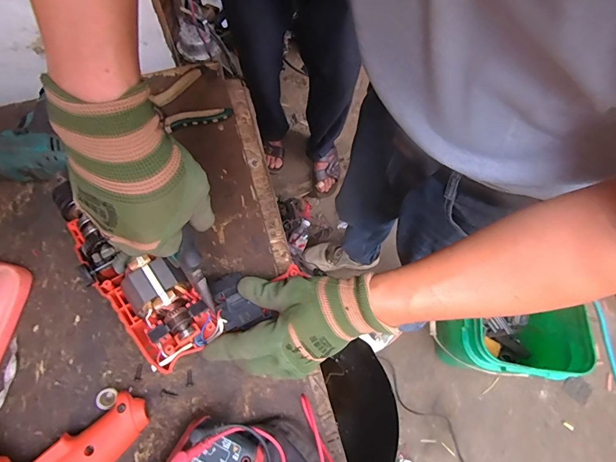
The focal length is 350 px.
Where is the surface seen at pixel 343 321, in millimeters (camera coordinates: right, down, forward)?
(33, 86, 333)

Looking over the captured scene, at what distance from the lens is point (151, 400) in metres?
0.363

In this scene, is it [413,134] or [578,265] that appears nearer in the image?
[578,265]

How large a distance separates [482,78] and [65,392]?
508 mm

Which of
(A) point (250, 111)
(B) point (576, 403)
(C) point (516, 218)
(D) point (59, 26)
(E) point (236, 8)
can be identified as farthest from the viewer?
(B) point (576, 403)

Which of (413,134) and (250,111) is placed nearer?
(413,134)

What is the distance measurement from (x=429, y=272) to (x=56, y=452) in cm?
37.3

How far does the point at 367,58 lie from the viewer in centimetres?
38.6

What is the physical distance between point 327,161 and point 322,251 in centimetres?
34.9

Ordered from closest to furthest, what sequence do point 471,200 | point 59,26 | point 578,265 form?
1. point 59,26
2. point 578,265
3. point 471,200

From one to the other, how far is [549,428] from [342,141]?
1.206 meters

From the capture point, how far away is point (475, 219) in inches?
18.29

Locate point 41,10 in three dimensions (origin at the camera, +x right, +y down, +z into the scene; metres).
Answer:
(-0.158, -0.131, 0.211)

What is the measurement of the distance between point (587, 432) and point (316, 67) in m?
1.410

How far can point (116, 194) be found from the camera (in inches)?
9.44

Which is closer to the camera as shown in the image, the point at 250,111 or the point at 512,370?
the point at 250,111

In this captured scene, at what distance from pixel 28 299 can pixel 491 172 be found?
1.711 ft

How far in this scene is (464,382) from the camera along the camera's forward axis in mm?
1169

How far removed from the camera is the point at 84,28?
20.9 cm

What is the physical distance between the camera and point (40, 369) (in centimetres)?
37.2

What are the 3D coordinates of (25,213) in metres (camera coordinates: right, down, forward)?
(-0.354, -0.022, 0.445)

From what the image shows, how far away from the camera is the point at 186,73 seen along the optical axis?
523 millimetres

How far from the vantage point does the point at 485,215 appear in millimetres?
454
